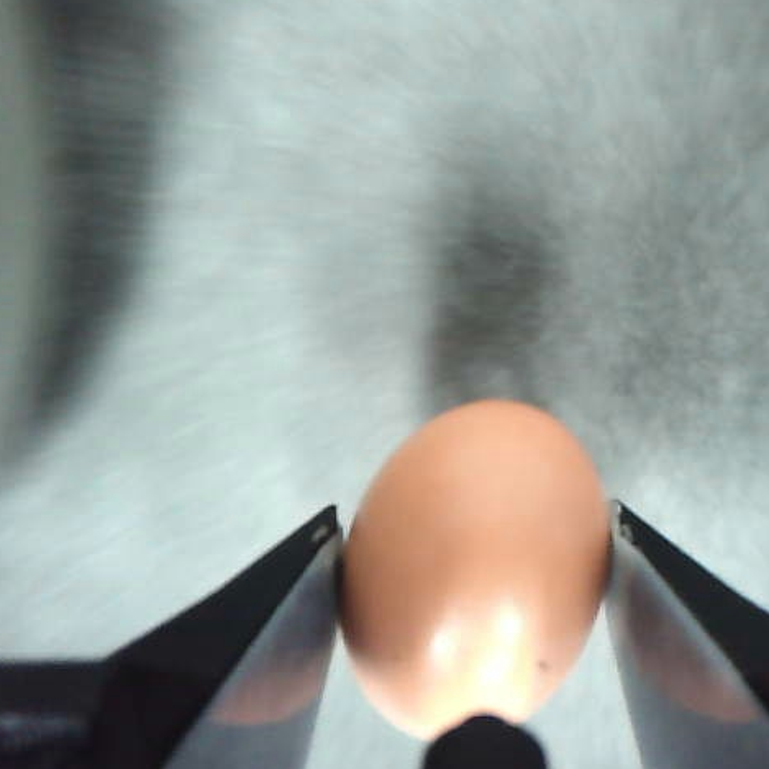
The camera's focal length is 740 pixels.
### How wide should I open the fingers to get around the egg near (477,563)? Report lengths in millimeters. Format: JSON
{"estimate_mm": 38}

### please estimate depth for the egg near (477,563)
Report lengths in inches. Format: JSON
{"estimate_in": 3.9}

